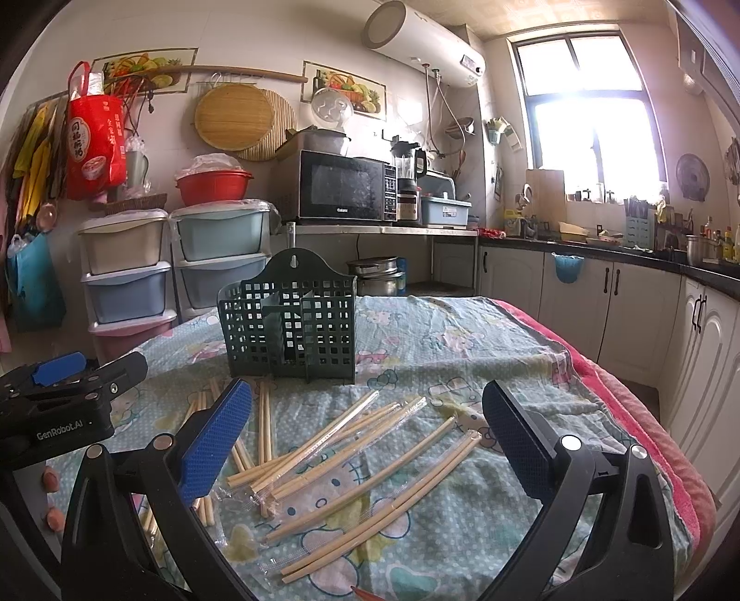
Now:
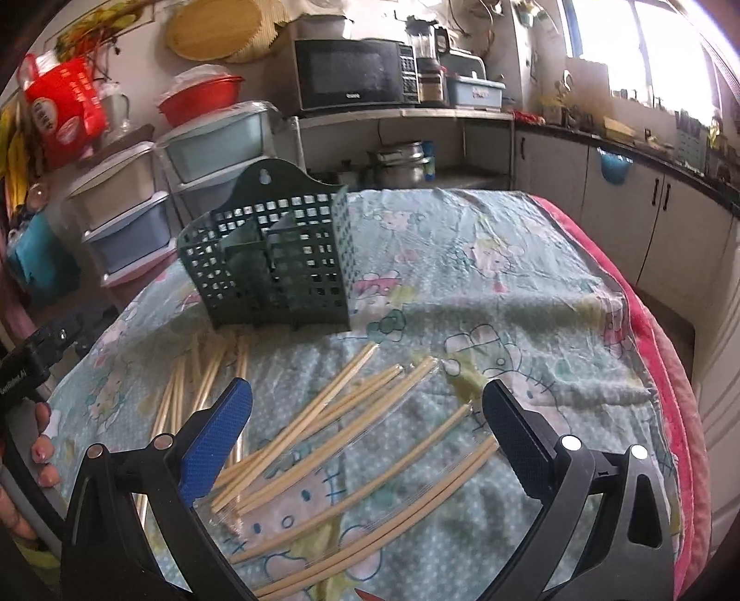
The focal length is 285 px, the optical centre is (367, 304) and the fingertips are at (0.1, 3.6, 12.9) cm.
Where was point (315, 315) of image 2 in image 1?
[326, 371]
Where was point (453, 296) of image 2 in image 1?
[431, 362]
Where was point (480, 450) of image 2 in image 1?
[467, 441]
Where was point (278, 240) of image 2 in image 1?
[308, 306]
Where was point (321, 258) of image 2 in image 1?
[339, 323]
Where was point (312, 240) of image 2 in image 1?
[334, 308]
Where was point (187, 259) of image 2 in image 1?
[222, 312]
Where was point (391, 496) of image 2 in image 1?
[406, 476]
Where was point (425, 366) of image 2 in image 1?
[417, 401]
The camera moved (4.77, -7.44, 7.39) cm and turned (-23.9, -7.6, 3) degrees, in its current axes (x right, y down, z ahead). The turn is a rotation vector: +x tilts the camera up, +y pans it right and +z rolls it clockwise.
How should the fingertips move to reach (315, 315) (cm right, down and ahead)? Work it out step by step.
Same point in image 1: (326, 371)
Lens distortion: small
Corrected for the turn = (326, 371) rotated by (23.9, 7.6, -3) degrees = (365, 251)
Parallax in y = 251 − 315 = -64 px
Pixels from centre = 251 − 304 = -53 px
Depth = (focal length × move down − pixels from centre × move ahead) / parallax = (285 × (-7.44) − (-53) × 7.39) / (-64) = (-2120.4 − (-391.67)) / (-64) = -1728.73 / (-64) = 27.0 cm
Right of the camera = (x − centre x) × depth / focal length = (315 − 367) × 27.0 / 285 = -4.9 cm
Down from the camera = (y − centre y) × depth / focal length = (315 − 304) × 27.0 / 285 = 1.0 cm
Offset = (right, down, depth) − fingertips = (-4.9, 1.0, 27.0) − (0.1, 3.6, 12.9) = (-5.0, -2.6, 14.1) cm
Would closing now pinch that exact spot? no
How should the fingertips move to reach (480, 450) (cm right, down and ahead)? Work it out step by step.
Same point in image 1: (467, 441)
Lens distortion: significant, but it mostly cancels in the depth
Corrected for the turn = (467, 441) rotated by (23.9, 7.6, -3) degrees = (503, 310)
Parallax in y = 310 − 450 = -140 px
Pixels from centre = 310 − 304 = 6 px
Depth = (focal length × move down − pixels from centre × move ahead) / parallax = (285 × (-7.44) − 6 × 7.39) / (-140) = (-2120.4 − 44.34) / (-140) = -2164.74 / (-140) = 15.5 cm
Right of the camera ≈ 7.2 cm
Down from the camera ≈ 9.4 cm
Offset = (right, down, depth) − fingertips = (7.2, 9.4, 15.5) − (0.1, 3.6, 12.9) = (7.1, 5.8, 2.6) cm
Would closing now pinch that exact spot? no
